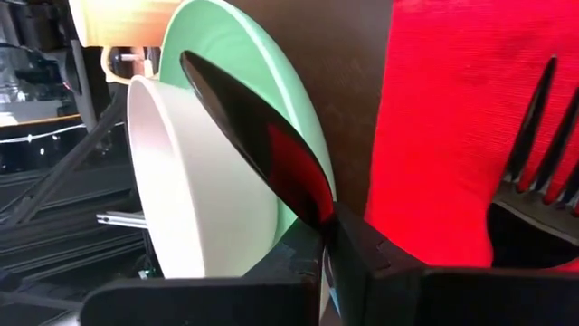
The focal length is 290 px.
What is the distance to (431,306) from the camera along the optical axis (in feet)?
0.122

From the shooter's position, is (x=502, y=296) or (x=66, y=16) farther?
(x=66, y=16)

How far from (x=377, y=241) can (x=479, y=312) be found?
3.6 cm

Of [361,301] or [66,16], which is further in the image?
[66,16]

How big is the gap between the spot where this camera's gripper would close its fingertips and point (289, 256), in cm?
4.5

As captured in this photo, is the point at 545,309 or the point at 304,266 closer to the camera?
the point at 545,309

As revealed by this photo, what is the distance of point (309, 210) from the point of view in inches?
3.40

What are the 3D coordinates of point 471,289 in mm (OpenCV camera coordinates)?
(21, 15, 35)

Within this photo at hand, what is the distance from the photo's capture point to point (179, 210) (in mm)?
248

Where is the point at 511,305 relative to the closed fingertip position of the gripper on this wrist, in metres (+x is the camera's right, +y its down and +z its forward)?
(0.016, -0.001, -0.074)

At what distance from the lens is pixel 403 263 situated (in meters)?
0.062

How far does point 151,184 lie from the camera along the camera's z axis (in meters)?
0.248

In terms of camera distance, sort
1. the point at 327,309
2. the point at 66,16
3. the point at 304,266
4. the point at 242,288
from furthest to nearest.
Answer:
the point at 66,16 → the point at 327,309 → the point at 304,266 → the point at 242,288

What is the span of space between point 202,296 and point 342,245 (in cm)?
5.0

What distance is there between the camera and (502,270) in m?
0.036

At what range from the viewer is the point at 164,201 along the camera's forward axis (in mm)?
249

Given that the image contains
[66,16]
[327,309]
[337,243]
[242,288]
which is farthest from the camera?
[66,16]

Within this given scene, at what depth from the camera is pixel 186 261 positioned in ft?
0.751

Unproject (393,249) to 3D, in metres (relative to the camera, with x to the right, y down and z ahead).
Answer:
(0.023, 0.020, 0.068)

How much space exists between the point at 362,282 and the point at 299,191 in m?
0.030

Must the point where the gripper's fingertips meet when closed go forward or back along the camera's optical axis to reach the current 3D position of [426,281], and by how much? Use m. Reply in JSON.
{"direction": "back", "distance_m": 0.071}

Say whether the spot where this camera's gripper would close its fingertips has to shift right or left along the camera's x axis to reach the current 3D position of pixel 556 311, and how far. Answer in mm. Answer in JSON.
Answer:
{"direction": "right", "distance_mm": 22}

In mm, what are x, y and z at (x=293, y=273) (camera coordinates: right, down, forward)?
(0, 22, 59)

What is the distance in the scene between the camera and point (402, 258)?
0.210ft

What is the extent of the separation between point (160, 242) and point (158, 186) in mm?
47

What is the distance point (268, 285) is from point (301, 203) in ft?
0.164
